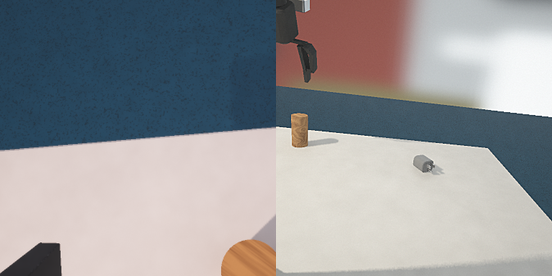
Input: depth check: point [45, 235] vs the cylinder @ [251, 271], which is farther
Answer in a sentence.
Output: That would be point [45, 235].
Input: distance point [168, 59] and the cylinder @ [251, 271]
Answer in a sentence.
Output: That's roughly 100.9 cm.
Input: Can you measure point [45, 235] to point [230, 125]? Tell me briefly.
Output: Looks like 77.8 cm.
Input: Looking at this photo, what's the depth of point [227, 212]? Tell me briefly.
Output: 28.2 cm, roughly.
